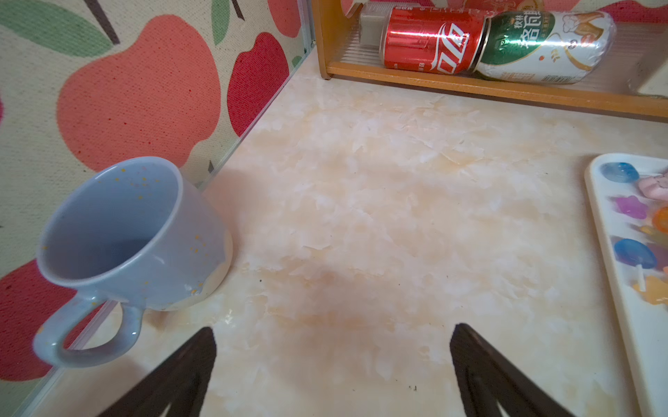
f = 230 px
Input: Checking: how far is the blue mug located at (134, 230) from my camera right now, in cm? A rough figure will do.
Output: About 20 cm.
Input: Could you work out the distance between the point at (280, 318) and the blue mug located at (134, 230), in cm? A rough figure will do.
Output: About 15 cm.
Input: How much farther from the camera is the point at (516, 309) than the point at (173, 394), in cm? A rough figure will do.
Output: About 11 cm.
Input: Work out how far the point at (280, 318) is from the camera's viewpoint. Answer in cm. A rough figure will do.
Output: About 19 cm.
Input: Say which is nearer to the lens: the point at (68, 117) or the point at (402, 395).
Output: The point at (402, 395).
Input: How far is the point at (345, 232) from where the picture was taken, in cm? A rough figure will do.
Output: About 23 cm.
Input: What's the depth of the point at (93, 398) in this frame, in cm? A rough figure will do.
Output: About 18 cm.
